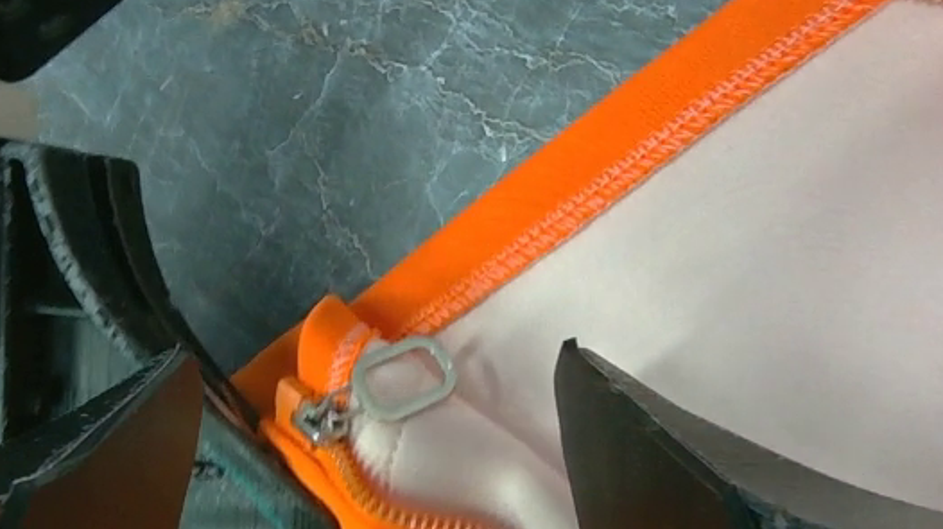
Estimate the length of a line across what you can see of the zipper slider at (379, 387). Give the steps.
Real span ~ 3.9 cm
Edge pixels: (299, 428), (448, 353)
Span in the image = sqrt((448 - 299)**2 + (428 - 353)**2) = 167 px
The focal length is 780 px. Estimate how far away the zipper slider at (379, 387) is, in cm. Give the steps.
Distance = focal length * real span / span in the image = 780 * 3.9 / 167 = 18.2 cm
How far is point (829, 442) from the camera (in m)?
0.142
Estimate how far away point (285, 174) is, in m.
0.240
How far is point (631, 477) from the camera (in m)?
0.107
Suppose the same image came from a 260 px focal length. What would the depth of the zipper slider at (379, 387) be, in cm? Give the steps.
Distance = focal length * real span / span in the image = 260 * 3.9 / 167 = 6.1 cm
